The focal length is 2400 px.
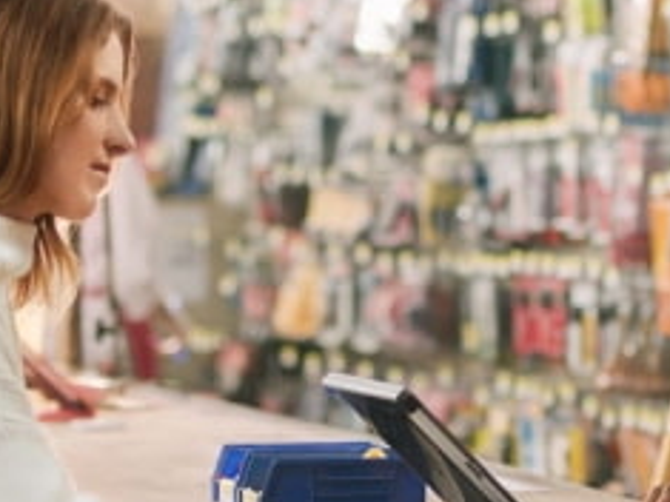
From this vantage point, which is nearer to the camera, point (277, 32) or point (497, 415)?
point (497, 415)

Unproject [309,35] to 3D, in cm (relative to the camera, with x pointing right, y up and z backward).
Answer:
(-10, 88, -983)

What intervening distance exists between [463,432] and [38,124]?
6164 millimetres

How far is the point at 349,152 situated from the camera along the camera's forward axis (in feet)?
32.1

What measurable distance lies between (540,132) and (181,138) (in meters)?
3.15

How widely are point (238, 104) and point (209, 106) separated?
293 millimetres

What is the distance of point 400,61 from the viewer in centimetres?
922

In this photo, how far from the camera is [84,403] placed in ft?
16.7

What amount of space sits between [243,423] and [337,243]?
15.9ft

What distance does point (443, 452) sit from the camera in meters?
2.89

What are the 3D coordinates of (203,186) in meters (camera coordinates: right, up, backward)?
(-0.59, 0.29, -10.88)

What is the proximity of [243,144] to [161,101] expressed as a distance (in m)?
0.48

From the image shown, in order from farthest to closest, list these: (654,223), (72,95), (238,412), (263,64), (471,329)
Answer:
1. (263,64)
2. (471,329)
3. (654,223)
4. (238,412)
5. (72,95)

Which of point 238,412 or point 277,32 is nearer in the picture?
point 238,412

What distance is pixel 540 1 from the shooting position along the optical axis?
26.6 ft

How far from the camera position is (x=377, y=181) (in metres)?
9.66

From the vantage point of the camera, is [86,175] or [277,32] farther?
[277,32]

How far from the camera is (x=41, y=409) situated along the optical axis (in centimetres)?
512

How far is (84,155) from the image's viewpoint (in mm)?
2816

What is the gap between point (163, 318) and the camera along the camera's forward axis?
867cm

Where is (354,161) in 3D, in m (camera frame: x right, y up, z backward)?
(0.08, 0.36, -9.76)

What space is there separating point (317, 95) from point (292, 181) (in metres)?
0.39

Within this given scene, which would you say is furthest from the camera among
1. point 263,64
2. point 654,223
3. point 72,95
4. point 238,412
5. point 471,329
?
point 263,64
